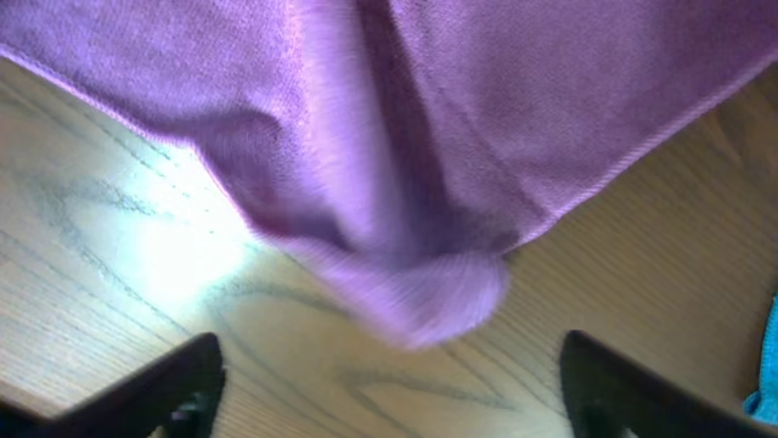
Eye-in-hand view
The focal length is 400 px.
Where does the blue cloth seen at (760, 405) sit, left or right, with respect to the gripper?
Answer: right
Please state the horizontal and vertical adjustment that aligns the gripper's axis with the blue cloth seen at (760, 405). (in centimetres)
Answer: right 22.6 centimetres; down 13.1 centimetres
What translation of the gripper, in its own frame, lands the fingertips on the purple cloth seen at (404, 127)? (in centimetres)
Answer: right 0.8 centimetres; up 3.3 centimetres; forward 11.1 centimetres
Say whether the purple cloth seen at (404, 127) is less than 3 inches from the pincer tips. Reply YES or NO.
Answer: NO
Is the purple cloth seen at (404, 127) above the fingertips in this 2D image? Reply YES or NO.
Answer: YES
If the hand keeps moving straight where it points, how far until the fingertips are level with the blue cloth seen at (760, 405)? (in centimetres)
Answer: 9.9 centimetres
